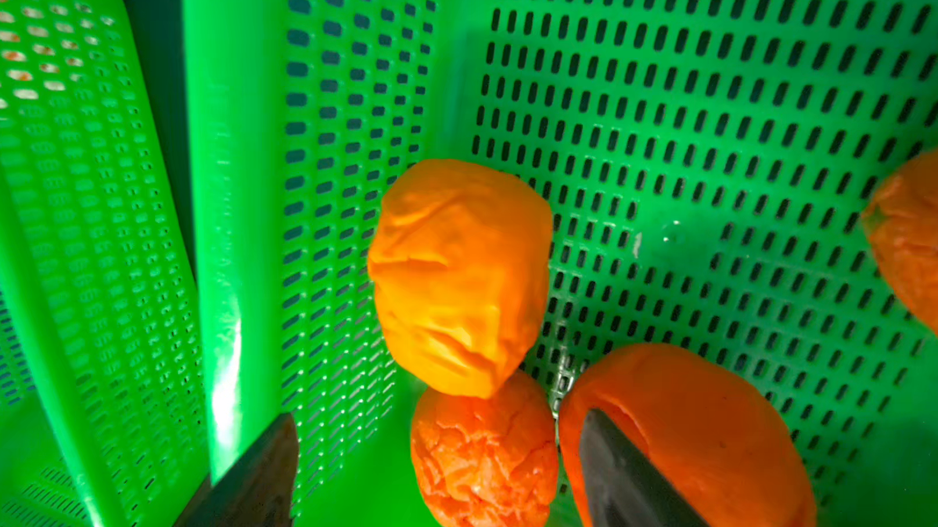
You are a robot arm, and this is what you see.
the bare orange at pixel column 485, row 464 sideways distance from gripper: 1.9 centimeters right.
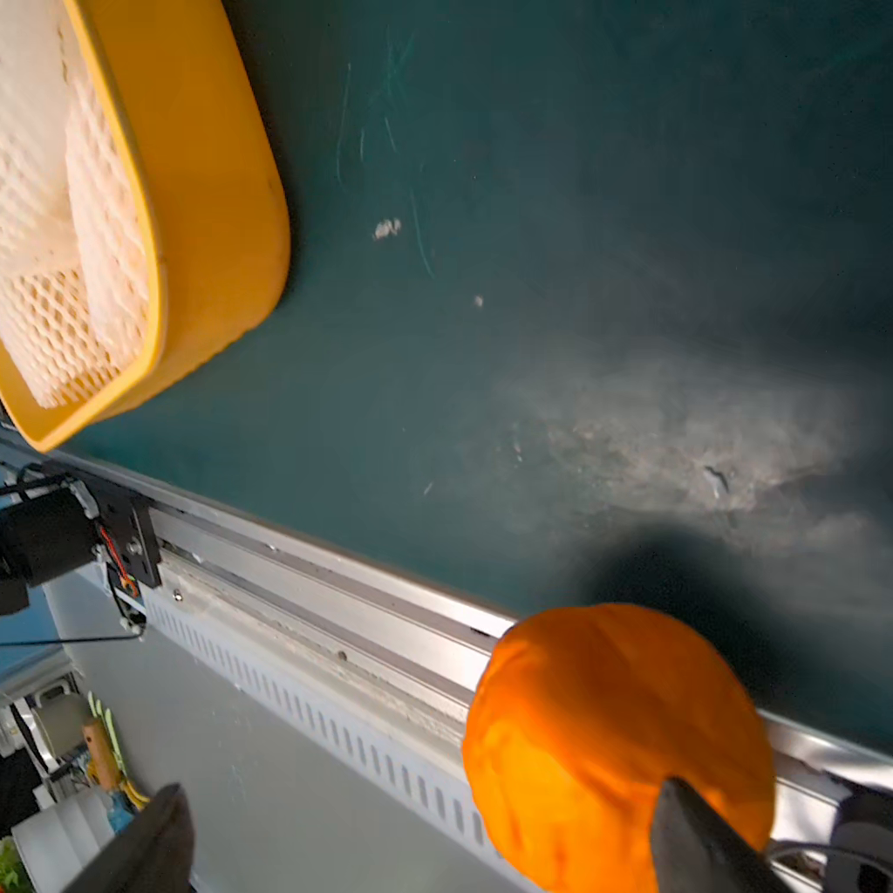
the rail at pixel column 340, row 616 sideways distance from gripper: 3.6 centimeters left.
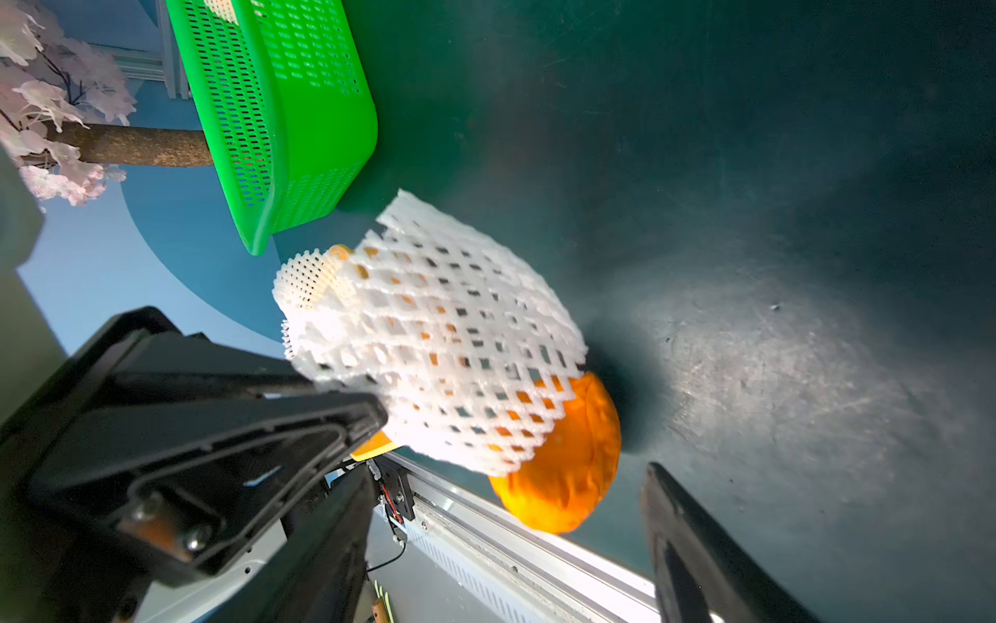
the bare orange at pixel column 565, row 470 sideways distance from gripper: 2.9 centimeters right.
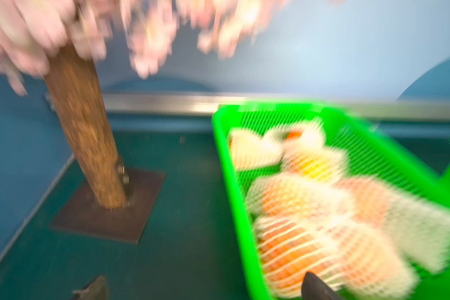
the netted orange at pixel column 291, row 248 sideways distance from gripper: 9.2 centimeters right.
